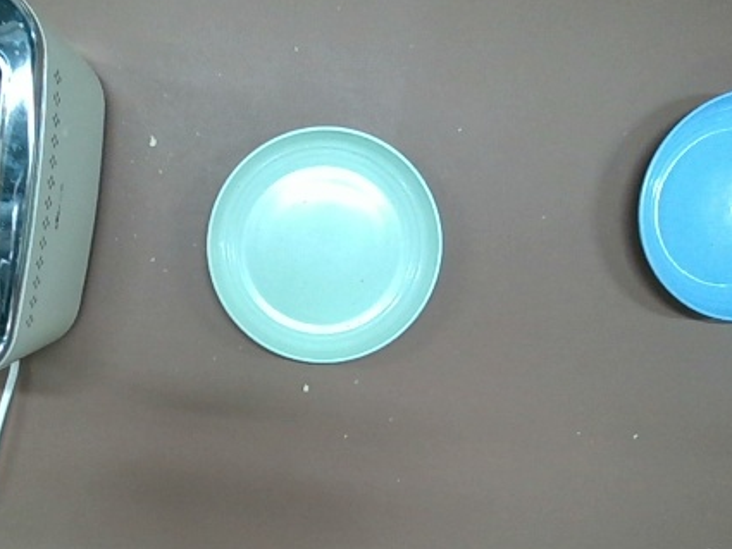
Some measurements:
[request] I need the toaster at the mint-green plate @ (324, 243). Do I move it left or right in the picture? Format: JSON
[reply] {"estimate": "right"}
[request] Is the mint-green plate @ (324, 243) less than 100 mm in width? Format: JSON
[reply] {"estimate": false}
